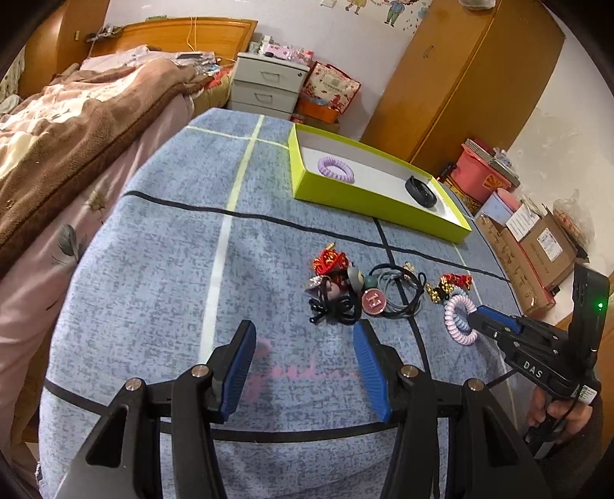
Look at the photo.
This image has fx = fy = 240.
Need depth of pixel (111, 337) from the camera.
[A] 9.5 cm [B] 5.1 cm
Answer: A
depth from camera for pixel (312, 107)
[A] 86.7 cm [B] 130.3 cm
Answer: B
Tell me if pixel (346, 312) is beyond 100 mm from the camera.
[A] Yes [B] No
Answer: A
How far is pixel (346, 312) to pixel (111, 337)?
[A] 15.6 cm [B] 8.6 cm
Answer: A
